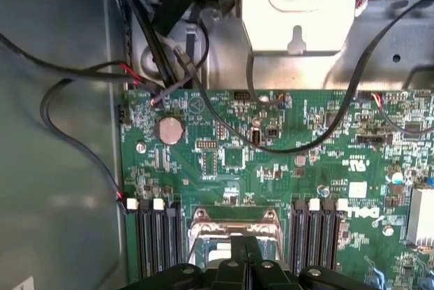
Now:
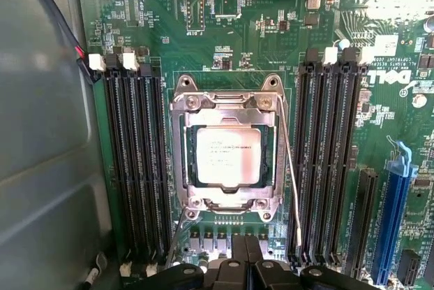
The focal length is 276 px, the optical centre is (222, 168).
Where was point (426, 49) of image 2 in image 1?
[389, 194]
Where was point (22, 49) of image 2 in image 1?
[84, 214]
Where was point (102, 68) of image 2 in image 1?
[136, 207]
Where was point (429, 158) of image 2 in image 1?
[401, 274]
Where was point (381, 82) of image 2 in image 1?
[356, 216]
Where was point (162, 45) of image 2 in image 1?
[183, 186]
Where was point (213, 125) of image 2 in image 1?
[222, 248]
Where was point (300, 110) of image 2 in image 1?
[292, 237]
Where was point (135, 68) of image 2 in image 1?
[162, 208]
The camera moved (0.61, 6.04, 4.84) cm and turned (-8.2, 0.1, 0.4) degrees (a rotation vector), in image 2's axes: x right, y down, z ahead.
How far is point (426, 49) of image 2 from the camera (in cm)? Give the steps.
Match in image 1: (389, 194)
Lens distortion: small
With the camera's turn undone = (389, 194) rotated by (8.2, -0.1, -0.4) degrees = (388, 153)
Shift in y = 153 - 49 = 104 px
Pixels from centre = 153 - 168 = -15 px
Depth = (focal length × move down - pixels from centre × move ahead) / shift = (276 × 6.04 - (-15) × 4.84) / 104 = (1667.04 - (-72.6)) / 104 = 1739.64 / 104 = 16.7 cm
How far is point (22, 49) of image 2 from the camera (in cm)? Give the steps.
Match in image 1: (84, 214)
Lens distortion: small
With the camera's turn undone = (84, 214) rotated by (8.2, -0.1, -0.4) degrees = (85, 175)
Shift in y = 175 - 49 = 126 px
Pixels from centre = 175 - 168 = 7 px
Depth = (focal length × move down - pixels from centre × move ahead) / shift = (276 × 6.04 - 7 × 4.84) / 126 = (1667.04 - 33.88) / 126 = 1633.16 / 126 = 13.0 cm
